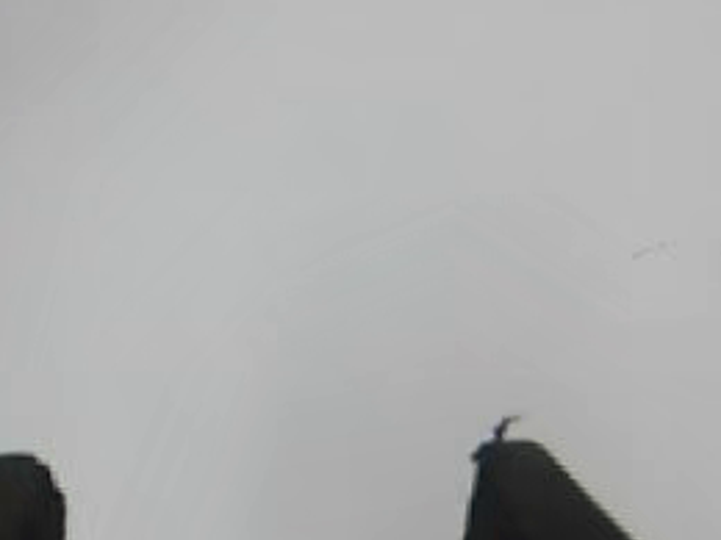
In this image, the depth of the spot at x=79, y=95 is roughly 42.5cm.
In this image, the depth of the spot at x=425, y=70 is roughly 43.8cm.
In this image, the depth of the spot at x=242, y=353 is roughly 38.0cm.
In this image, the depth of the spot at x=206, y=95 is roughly 42.8cm.
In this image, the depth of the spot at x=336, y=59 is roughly 43.9cm.
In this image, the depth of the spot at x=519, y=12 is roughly 45.3cm.
